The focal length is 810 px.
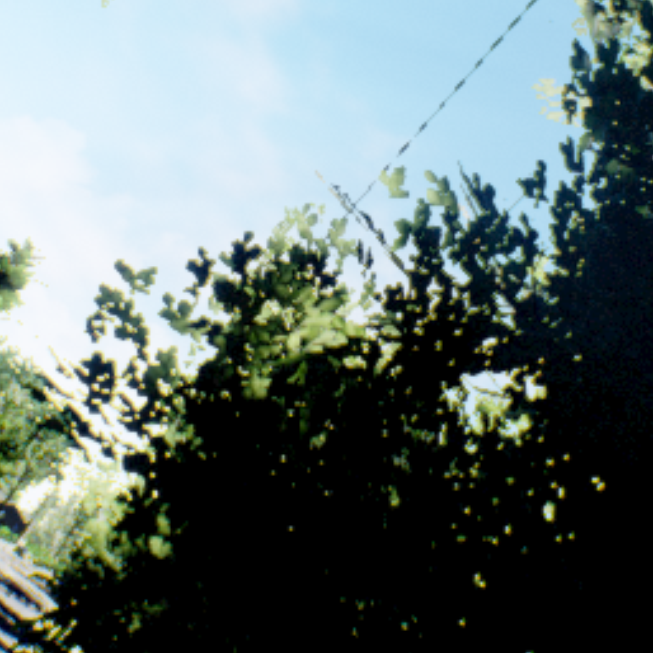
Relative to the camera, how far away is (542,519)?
2.73 m

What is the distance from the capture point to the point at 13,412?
77047mm

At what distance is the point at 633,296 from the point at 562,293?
413 mm

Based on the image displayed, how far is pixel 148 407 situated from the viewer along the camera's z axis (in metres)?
3.06

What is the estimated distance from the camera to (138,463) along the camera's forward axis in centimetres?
298

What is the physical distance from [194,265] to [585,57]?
1906mm

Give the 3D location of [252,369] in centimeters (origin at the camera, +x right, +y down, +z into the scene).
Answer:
(-27, 13, 318)

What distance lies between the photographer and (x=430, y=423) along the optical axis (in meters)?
3.20

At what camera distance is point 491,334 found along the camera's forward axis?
3.27 m

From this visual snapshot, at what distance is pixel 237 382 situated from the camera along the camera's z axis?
3.37m

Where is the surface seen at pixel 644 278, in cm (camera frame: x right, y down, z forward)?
(118, -20, 302)

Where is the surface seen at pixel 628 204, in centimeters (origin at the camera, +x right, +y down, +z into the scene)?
(111, -46, 292)

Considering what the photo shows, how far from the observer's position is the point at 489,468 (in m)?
2.32

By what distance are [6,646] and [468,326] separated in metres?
30.9

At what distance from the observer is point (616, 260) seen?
3249 mm
